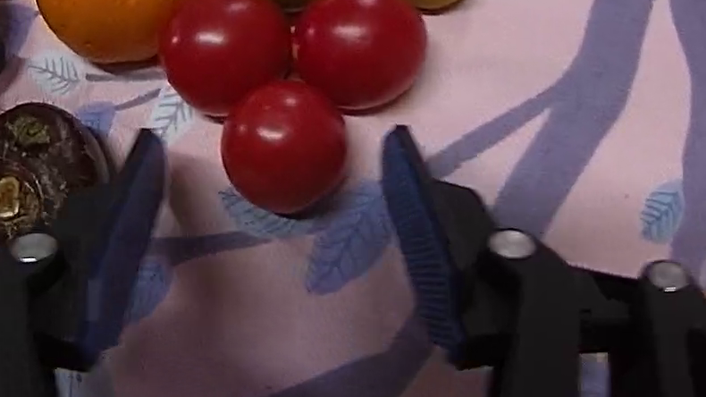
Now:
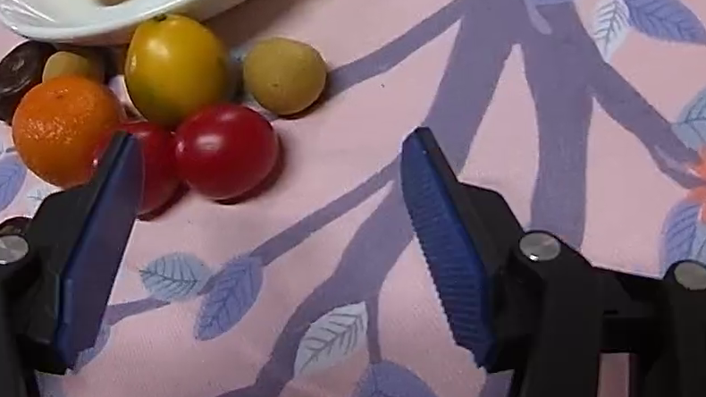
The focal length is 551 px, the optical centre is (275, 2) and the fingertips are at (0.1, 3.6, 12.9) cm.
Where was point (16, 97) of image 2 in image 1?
out of view
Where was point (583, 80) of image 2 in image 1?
out of view
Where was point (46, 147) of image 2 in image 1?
[100, 7]
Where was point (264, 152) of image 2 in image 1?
[416, 52]
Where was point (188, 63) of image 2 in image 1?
out of view
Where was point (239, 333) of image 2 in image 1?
[368, 285]
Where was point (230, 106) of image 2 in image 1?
out of view
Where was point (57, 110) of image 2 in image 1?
out of view
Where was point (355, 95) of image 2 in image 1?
out of view
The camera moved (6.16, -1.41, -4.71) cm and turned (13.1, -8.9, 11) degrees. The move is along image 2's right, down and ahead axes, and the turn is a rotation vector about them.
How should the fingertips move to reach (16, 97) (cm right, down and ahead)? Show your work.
In image 1: out of view, so can't triangulate
Depth by eye ≈ 22.8 cm
Right of the camera ≈ -11.8 cm
Down from the camera ≈ 4.3 cm
From the fingertips = (right, down, depth) - fingertips = (-11.8, 4.3, 22.8) - (0.1, 3.6, 12.9) = (-11.9, 0.7, 9.9) cm
Between the fingers? no
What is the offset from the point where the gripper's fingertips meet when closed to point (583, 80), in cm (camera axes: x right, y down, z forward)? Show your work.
In image 1: out of view, so can't triangulate
Depth by eye ≈ 14.8 cm
Right of the camera ≈ 9.4 cm
Down from the camera ≈ 2.4 cm
From the fingertips = (right, down, depth) - fingertips = (9.4, 2.4, 14.8) - (0.1, 3.6, 12.9) = (9.3, -1.2, 1.9) cm
Between the fingers? no
